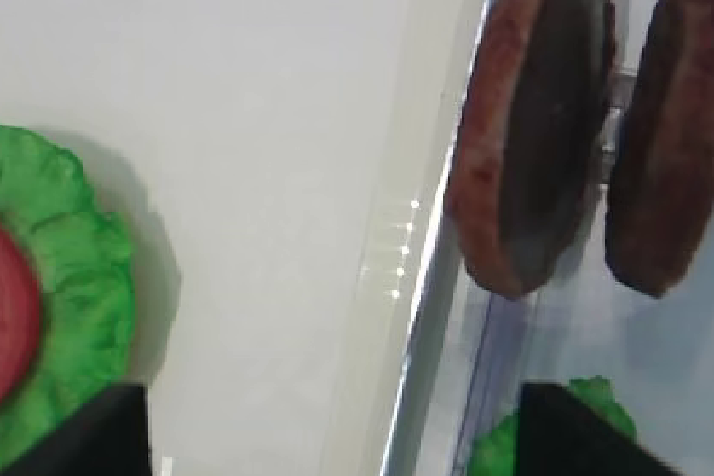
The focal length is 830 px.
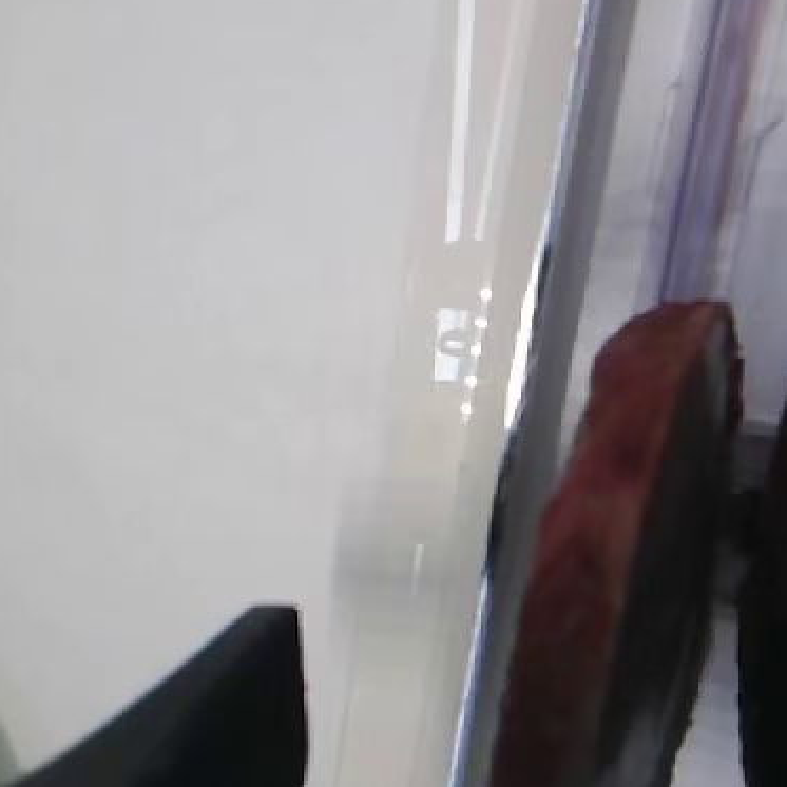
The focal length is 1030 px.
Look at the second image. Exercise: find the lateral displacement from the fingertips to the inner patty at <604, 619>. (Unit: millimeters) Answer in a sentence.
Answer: That's 8 millimetres to the right.
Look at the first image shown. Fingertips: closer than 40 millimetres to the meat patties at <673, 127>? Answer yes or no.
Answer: no
